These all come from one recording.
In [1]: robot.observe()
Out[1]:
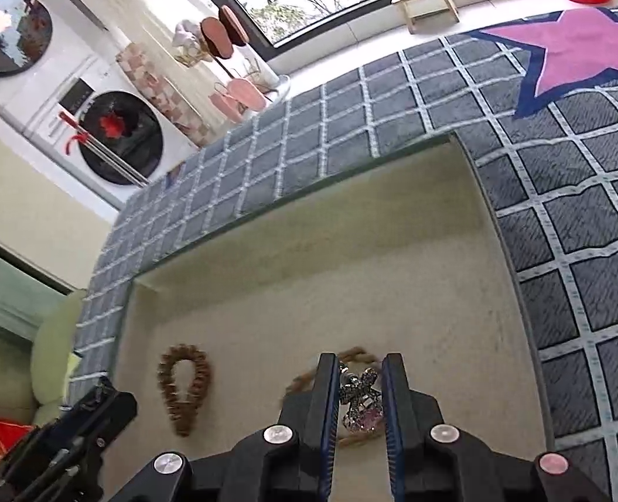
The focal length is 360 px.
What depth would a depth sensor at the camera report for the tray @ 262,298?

About 231 millimeters

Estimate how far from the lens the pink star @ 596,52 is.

About 178 millimeters

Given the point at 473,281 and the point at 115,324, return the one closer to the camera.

The point at 473,281

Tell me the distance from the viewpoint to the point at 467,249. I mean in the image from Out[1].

About 167 millimeters

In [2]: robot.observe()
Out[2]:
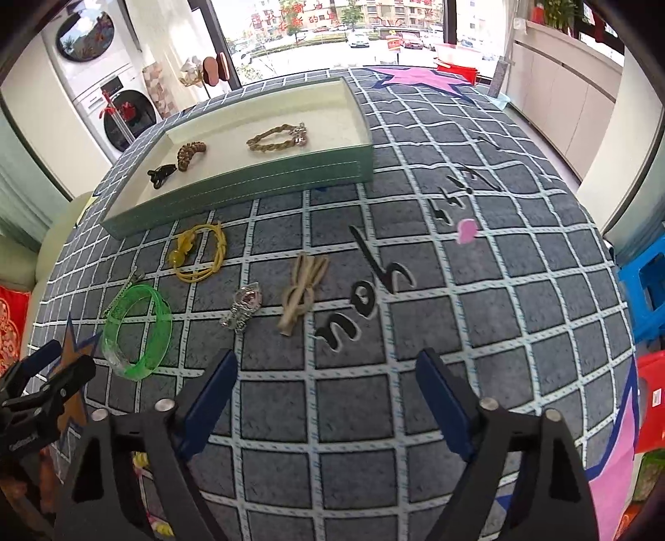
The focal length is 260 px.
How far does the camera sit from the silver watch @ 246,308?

About 150 millimeters

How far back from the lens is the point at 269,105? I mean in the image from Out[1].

About 1745 millimeters

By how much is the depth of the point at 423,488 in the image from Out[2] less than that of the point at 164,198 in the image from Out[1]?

349 millimeters

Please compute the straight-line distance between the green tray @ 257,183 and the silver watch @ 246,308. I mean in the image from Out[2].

About 101 millimeters

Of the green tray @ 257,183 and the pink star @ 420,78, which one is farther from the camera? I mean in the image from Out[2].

The pink star

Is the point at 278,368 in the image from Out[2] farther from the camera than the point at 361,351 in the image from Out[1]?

No

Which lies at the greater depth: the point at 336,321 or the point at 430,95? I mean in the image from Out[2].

The point at 430,95

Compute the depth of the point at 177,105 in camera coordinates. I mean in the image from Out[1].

About 1748 millimeters

